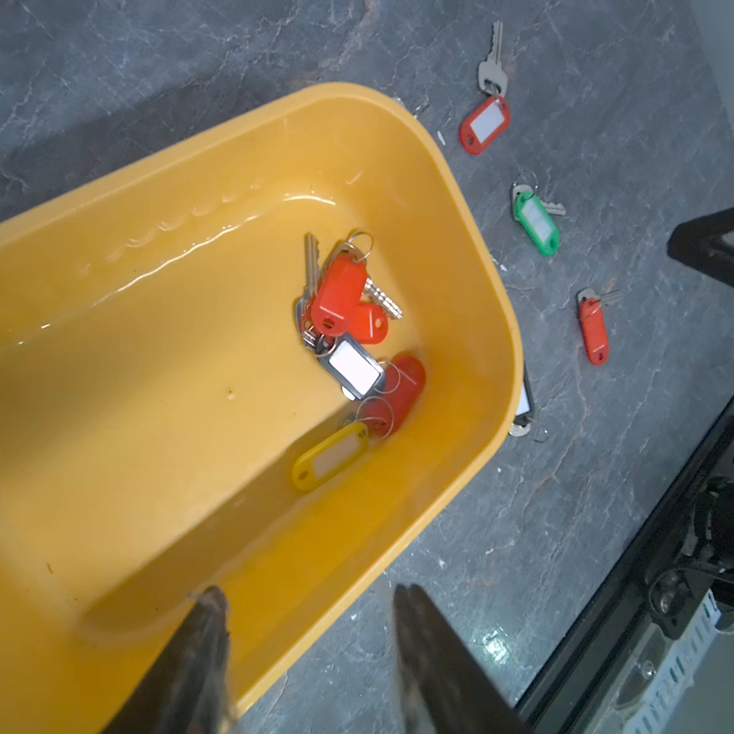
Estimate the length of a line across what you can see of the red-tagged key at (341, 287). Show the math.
True size ≈ 4.4 cm
Edges: (322, 334), (354, 258)
Apparent size = sqrt((354 - 322)^2 + (334 - 258)^2) = 82 px
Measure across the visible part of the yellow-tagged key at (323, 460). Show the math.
True size ≈ 4.8 cm
Edges: (293, 482), (367, 430)
Apparent size = sqrt((367 - 293)^2 + (482 - 430)^2) = 90 px
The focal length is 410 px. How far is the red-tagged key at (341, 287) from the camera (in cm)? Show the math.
Distance from the camera = focal length * true size / apparent size = 410 * 4.4 / 82 = 22.0 cm
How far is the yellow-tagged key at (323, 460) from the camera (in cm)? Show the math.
Distance from the camera = focal length * true size / apparent size = 410 * 4.8 / 90 = 21.9 cm
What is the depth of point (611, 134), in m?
0.332
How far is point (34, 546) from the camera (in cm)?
17.2
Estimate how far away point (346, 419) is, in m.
0.228
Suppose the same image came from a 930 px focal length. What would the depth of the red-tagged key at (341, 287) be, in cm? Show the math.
Distance from the camera = focal length * true size / apparent size = 930 * 4.4 / 82 = 49.9 cm
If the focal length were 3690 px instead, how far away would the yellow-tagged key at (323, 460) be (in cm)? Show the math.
Distance from the camera = focal length * true size / apparent size = 3690 * 4.8 / 90 = 196.8 cm
